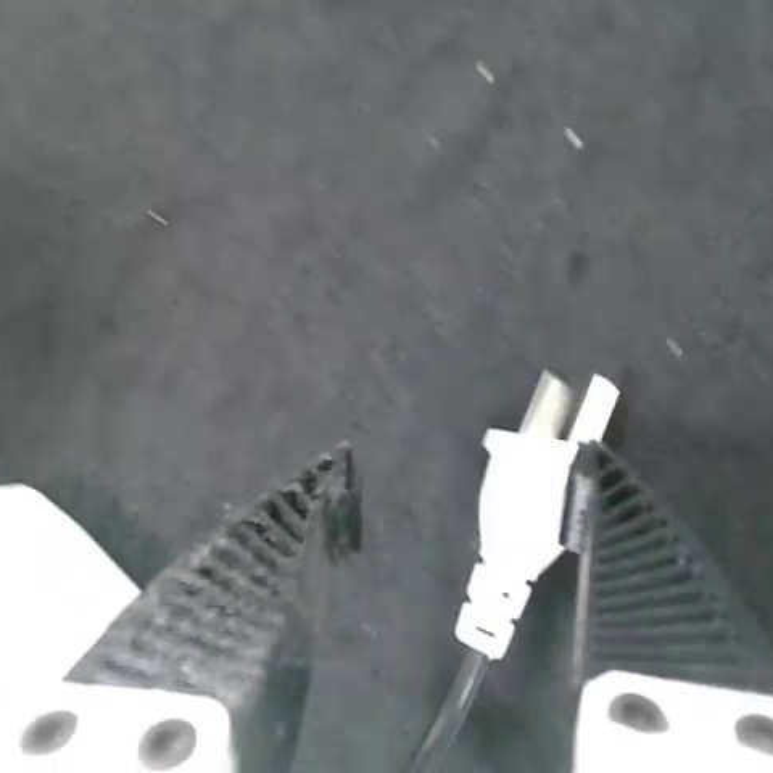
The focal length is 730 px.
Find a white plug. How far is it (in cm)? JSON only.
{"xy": [524, 490], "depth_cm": 13.4}
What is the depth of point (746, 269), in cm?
13.1
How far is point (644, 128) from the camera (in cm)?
13.4
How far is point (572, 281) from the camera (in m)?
0.137
